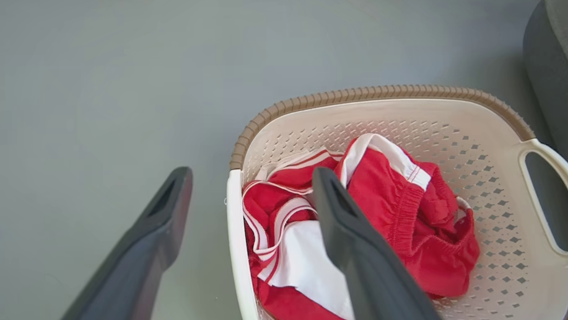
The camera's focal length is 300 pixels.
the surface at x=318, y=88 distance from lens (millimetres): 445
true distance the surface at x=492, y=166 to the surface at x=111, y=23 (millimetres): 500
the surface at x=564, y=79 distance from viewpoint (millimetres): 434
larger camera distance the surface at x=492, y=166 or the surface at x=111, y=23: surface at x=111, y=23
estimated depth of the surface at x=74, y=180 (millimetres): 324
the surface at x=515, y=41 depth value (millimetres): 573
